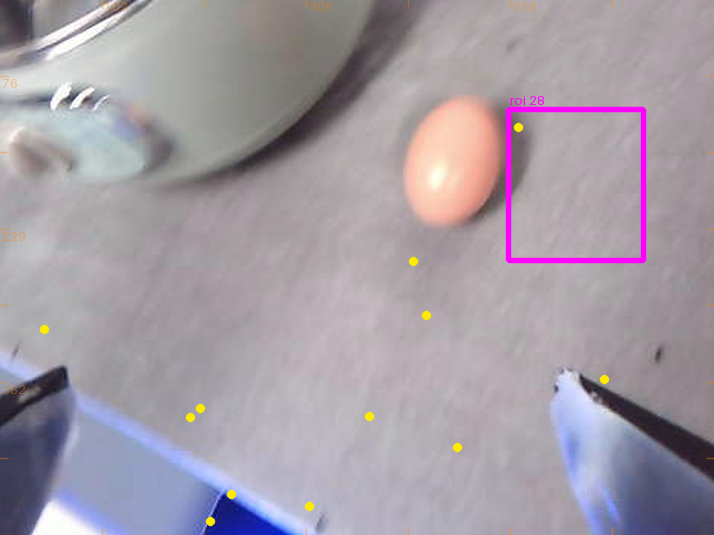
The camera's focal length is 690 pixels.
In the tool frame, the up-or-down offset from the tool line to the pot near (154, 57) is 44 millimetres up.
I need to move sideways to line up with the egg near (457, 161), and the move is 63 millimetres to the right.
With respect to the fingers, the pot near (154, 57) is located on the left.
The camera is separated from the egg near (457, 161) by 306 millimetres.
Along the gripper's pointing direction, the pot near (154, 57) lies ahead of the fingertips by 183 millimetres.
